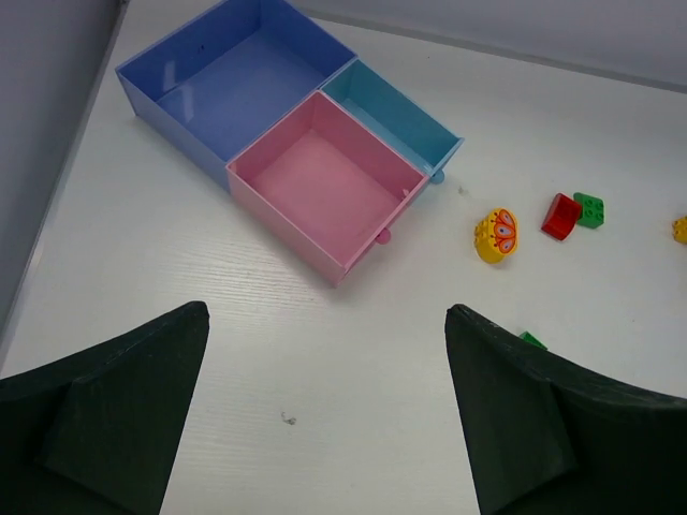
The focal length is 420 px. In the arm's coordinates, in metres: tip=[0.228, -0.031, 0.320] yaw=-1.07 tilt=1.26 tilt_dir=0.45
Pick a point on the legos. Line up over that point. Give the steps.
Legos: at (496, 235)
Where the gripper would land: (284, 387)
Offset right in the picture ≈ 0.242 m
Offset up in the picture ≈ 0.177 m
Picture right, in the arm's axes = (cos(yaw), sin(yaw)) = (cos(-1.07), sin(-1.07)) = (0.480, -0.877)
Picture up, in the arm's axes = (-sin(yaw), cos(yaw)) = (0.877, 0.480)
Move = offset right × picture right + offset up × picture up = 0.242 × (0.480, -0.877) + 0.177 × (0.877, 0.480) = (0.271, -0.127) m
New position = tip + move = (0.228, -0.031) + (0.271, -0.127) = (0.499, -0.158) m
Length of the move = √(0.271² + (-0.127)²) = 0.299 m
Lined up before moving (within 0.02 m)? 0.299 ≥ 0.02, so no
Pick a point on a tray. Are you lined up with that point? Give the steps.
Tray: at (281, 227)
Where the gripper would land: (284, 387)
Offset right in the picture ≈ -0.013 m
Offset up in the picture ≈ 0.162 m
Picture right, in the arm's axes = (cos(yaw), sin(yaw)) = (cos(-1.07), sin(-1.07)) = (0.480, -0.877)
Picture up, in the arm's axes = (-sin(yaw), cos(yaw)) = (0.877, 0.480)
Move = offset right × picture right + offset up × picture up = -0.013 × (0.480, -0.877) + 0.162 × (0.877, 0.480) = (0.136, 0.089) m
New position = tip + move = (0.228, -0.031) + (0.136, 0.089) = (0.364, 0.058) m
Length of the move = √(0.136² + 0.089²) = 0.163 m
Lined up (within 0.02 m)? 0.163 ≥ 0.02, so no
